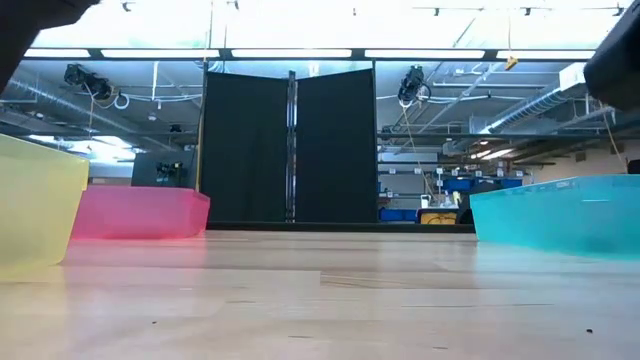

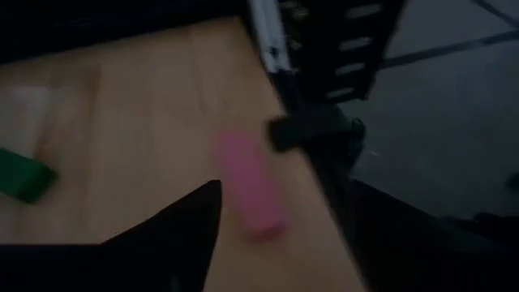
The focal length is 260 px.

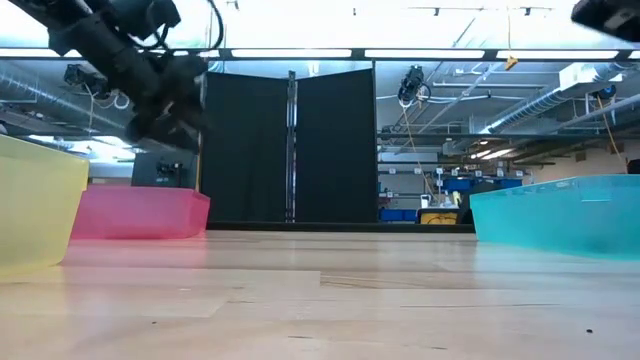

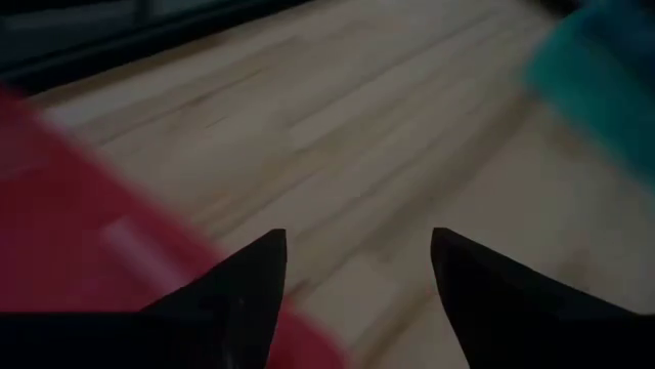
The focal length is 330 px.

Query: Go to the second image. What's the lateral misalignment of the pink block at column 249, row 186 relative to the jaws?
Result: Left: 0.018 m
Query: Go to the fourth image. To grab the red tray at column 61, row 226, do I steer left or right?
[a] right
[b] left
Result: [b] left
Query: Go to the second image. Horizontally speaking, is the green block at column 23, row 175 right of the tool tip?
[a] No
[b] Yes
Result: [a] No
